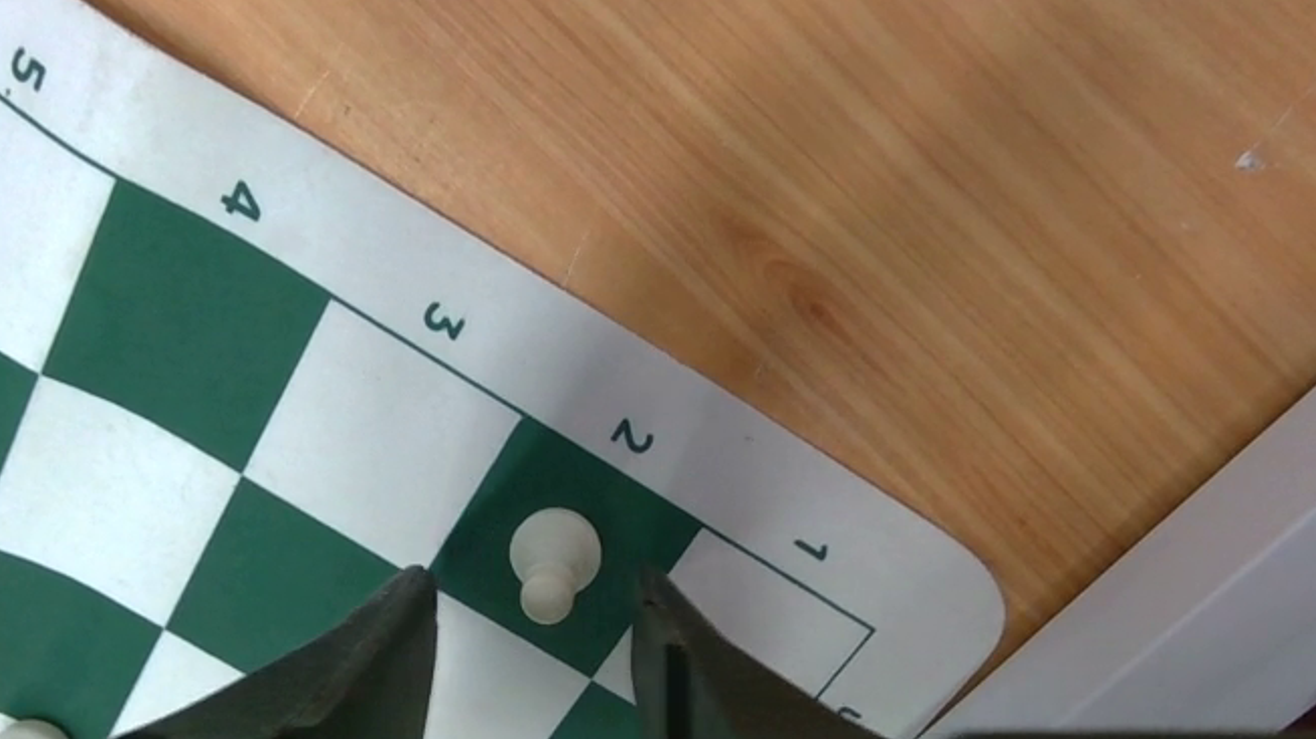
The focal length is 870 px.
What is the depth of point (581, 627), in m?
0.16
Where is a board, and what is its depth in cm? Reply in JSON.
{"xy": [144, 387], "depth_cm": 15.0}
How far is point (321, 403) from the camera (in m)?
0.15
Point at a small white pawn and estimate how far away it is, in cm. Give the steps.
Location: (553, 546)
Edge pixels: (544, 509), (570, 611)
Span in pixels = √((570 − 544)² + (611 − 509)²) = 105 px
Actual span ≈ 1.8 cm
Depth = focal length × actual span / span in pixels = 870 × 1.8 / 105 = 14.9 cm
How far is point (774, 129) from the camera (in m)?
0.13
